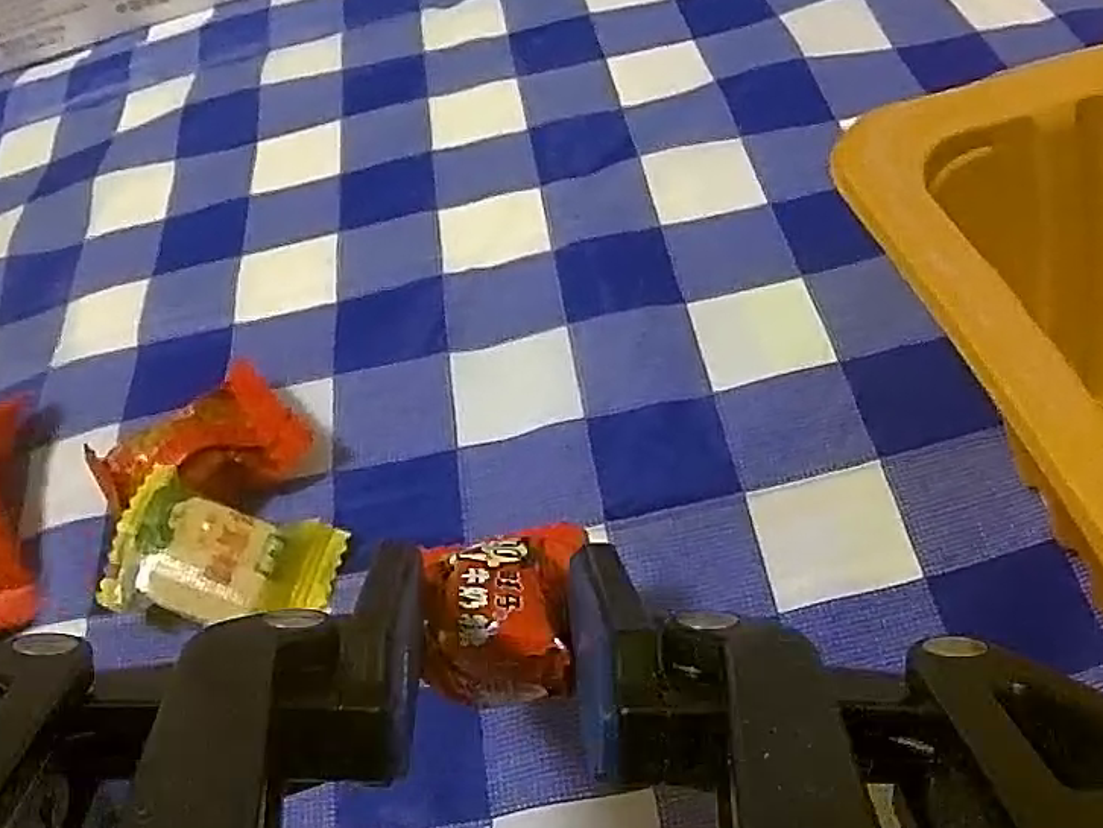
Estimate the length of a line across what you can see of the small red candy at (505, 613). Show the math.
True size ≈ 2.0 cm
Edge pixels: (504, 539), (507, 703)
Size in pixels = √((507 - 504)² + (703 - 539)²) = 164 px
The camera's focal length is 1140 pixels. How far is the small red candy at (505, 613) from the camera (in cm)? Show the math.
Depth = focal length · true size / size in pixels = 1140 · 2.0 / 164 = 13.9 cm
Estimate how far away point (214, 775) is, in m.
0.069
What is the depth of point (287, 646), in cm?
9.4
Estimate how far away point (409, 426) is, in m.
0.246
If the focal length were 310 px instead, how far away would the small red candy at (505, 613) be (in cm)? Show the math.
Depth = focal length · true size / size in pixels = 310 · 2.0 / 164 = 3.8 cm
